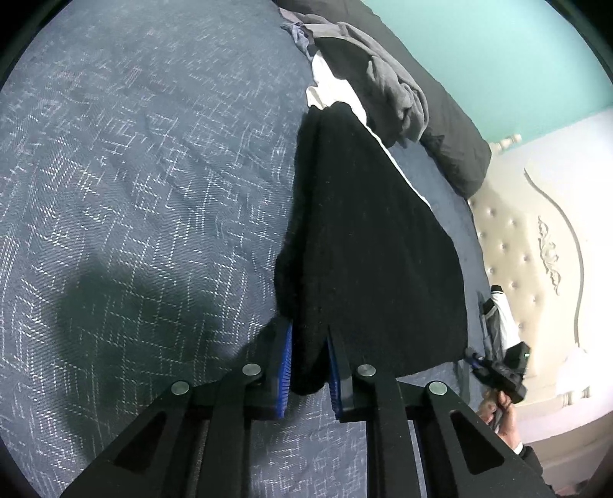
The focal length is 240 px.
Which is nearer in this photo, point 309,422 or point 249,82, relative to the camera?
point 309,422

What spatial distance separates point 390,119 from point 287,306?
1.496ft

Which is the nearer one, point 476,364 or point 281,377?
point 281,377

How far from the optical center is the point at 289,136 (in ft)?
0.631

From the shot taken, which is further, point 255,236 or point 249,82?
point 249,82

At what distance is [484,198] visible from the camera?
38.71 inches

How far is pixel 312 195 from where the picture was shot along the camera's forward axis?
16.5cm

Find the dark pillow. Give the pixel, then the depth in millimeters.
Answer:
[456,153], 761 millimeters

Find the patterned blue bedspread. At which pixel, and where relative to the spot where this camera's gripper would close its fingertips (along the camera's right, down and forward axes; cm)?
[134,192], offset (-8.5, -6.8, -4.1)

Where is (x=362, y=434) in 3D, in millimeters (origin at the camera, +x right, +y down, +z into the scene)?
(49, 156, 164)

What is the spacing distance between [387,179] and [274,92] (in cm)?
16.9

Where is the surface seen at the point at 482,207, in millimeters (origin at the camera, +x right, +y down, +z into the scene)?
(942, -286, 987)

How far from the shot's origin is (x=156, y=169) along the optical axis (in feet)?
0.328

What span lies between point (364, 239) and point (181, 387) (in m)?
0.156

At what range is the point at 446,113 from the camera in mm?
672

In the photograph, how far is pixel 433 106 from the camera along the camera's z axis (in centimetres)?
63.4

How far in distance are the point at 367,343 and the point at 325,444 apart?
86 millimetres

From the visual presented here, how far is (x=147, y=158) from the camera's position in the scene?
3.81 inches

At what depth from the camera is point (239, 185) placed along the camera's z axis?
0.457 ft
